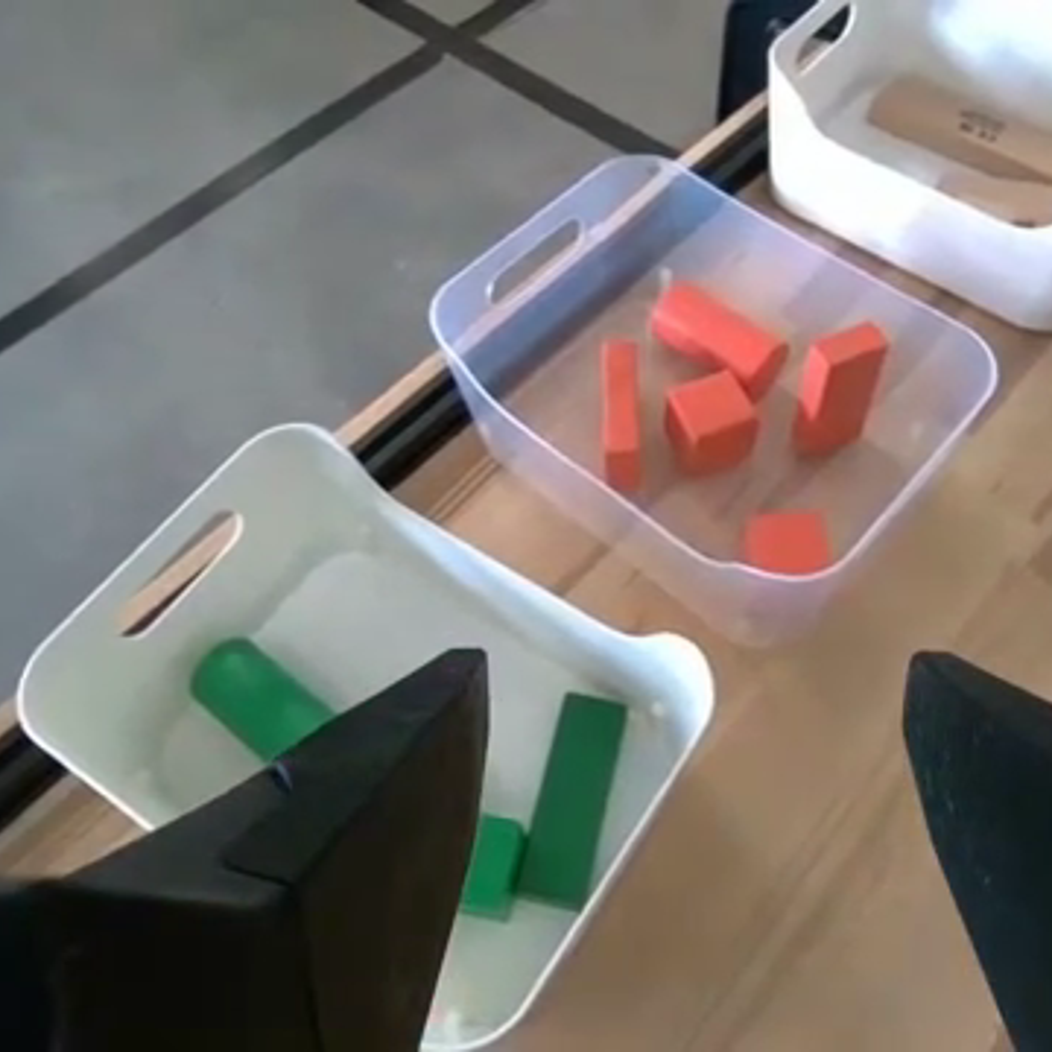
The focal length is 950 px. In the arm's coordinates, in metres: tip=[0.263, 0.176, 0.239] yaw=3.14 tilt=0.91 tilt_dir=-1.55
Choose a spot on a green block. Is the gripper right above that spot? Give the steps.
Green block: pixel (585, 743)
Spot straight below the gripper: (686, 986)
Error right in the picture ≈ -0.035 m
Error up in the picture ≈ 0.080 m
Picture right, in the arm's axes = (cos(yaw), sin(yaw)) = (cos(3.14), sin(3.14)) = (-1.000, 0.002)
Picture up, in the arm's axes = (-sin(yaw), cos(yaw)) = (-0.002, -1.000)
Move = error right × picture right + error up × picture up = -0.035 × (-1.000, 0.002) + 0.080 × (-0.002, -1.000) = (0.035, -0.080) m
Goal = tip + move = (0.263, 0.176) + (0.035, -0.080) = (0.298, 0.096) m
Length of the move = √(0.035² + (-0.080)²) = 0.087 m
Lined up (within 0.02 m)? 0.087 ≥ 0.02, so no
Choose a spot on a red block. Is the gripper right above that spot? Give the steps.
Red block: pixel (696, 322)
Spot straight below the gripper: (686, 986)
Error right in the picture ≈ 0.013 m
Error up in the picture ≈ 0.279 m
Picture right, in the arm's axes = (cos(yaw), sin(yaw)) = (cos(3.14), sin(3.14)) = (-1.000, 0.002)
Picture up, in the arm's axes = (-sin(yaw), cos(yaw)) = (-0.002, -1.000)
Move = error right × picture right + error up × picture up = 0.013 × (-1.000, 0.002) + 0.279 × (-0.002, -1.000) = (-0.014, -0.279) m
Goal = tip + move = (0.263, 0.176) + (-0.014, -0.279) = (0.249, -0.103) m
Length of the move = √((-0.014)² + (-0.279)²) = 0.279 m
Lined up (within 0.02 m)? 0.279 ≥ 0.02, so no
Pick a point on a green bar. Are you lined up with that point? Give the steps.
Green bar: pixel (501, 834)
Spot straight below the gripper: (686, 986)
Error right in the picture ≈ -0.062 m
Error up in the picture ≈ 0.043 m
Picture right, in the arm's axes = (cos(yaw), sin(yaw)) = (cos(3.14), sin(3.14)) = (-1.000, 0.002)
Picture up, in the arm's axes = (-sin(yaw), cos(yaw)) = (-0.002, -1.000)
Move = error right × picture right + error up × picture up = -0.062 × (-1.000, 0.002) + 0.043 × (-0.002, -1.000) = (0.062, -0.043) m
Goal = tip + move = (0.263, 0.176) + (0.062, -0.043) = (0.325, 0.133) m
Length of the move = √(0.062² + (-0.043)²) = 0.075 m
Lined up (within 0.02 m)? 0.075 ≥ 0.02, so no
